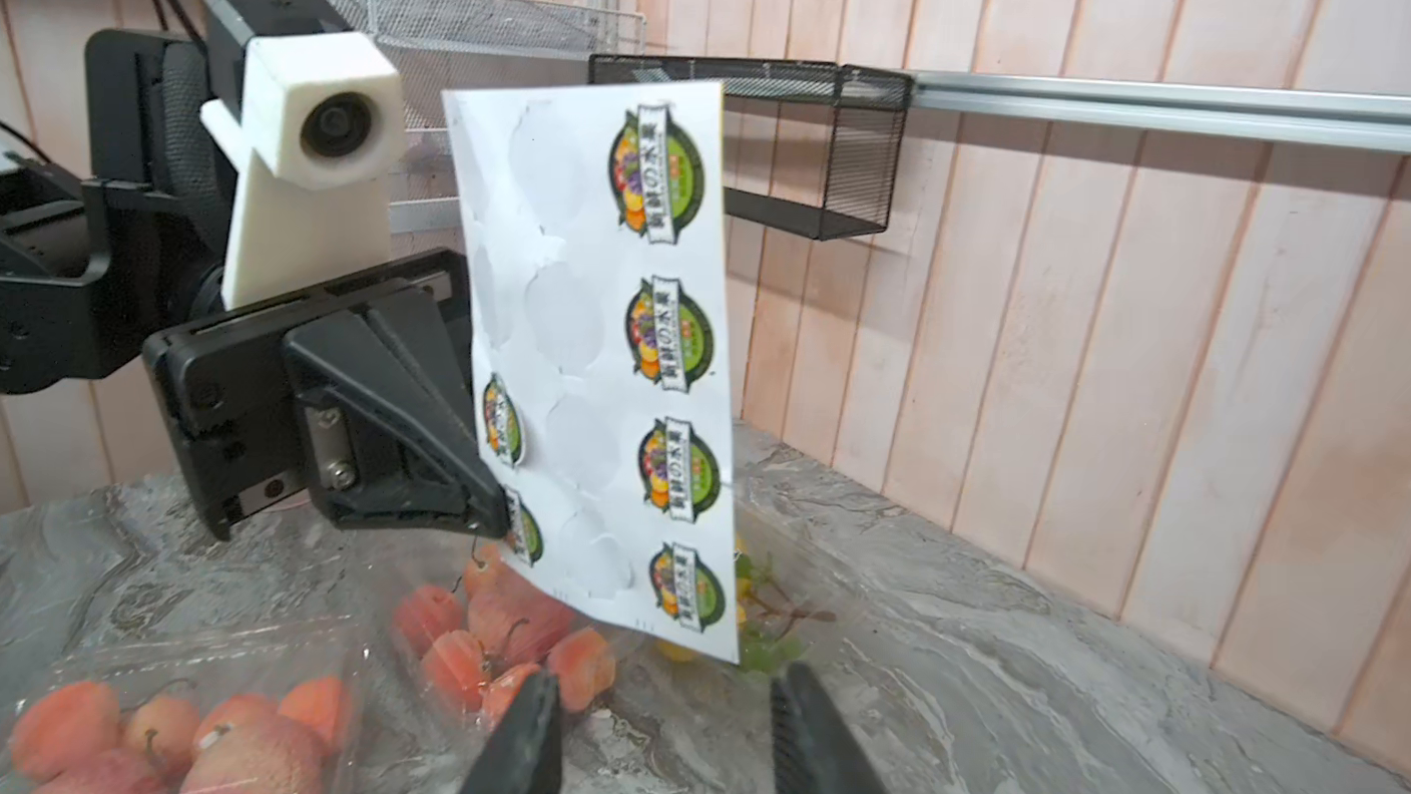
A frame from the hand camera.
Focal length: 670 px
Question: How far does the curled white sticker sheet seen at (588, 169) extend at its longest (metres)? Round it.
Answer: It comes to about 0.12 m.

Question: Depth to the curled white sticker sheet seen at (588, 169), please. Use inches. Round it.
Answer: Roughly 5 in.

